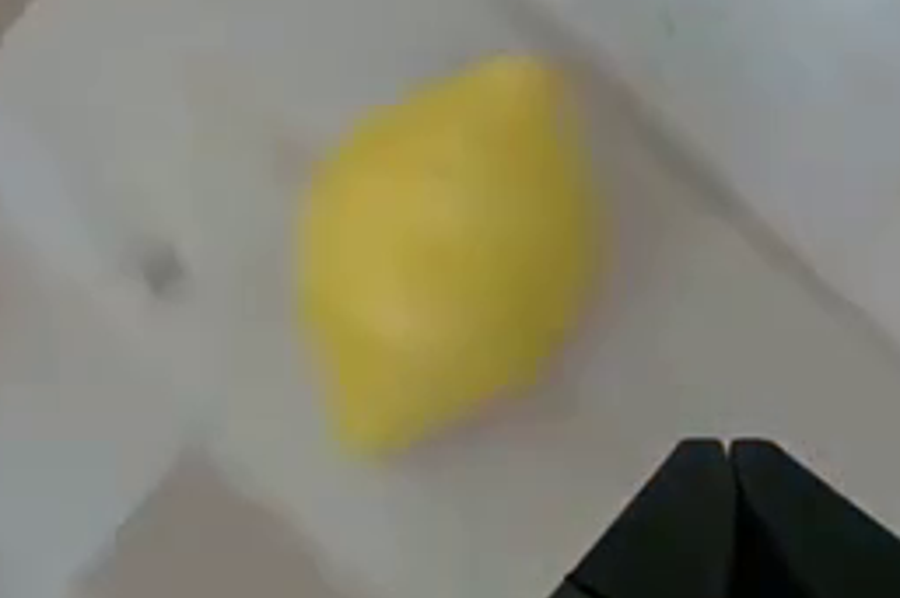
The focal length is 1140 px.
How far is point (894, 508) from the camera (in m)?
0.18
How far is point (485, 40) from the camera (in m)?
0.19
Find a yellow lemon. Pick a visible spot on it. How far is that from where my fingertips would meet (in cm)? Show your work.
Where the fingertips would meet: at (731, 486), depth ≈ 10.9 cm
Yellow lemon: at (453, 194), depth ≈ 15.4 cm
Forward = object depth - fingertip depth = 15.4 - 10.9 = 4.5 cm
Right of the fingertips ≈ -3.3 cm
Down from the fingertips ≈ -3.2 cm
Distance = √(forward² + right² + down²) = √(4.5² + (-3.3)² + (-3.2)²) = 6.4 cm
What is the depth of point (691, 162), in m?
0.18
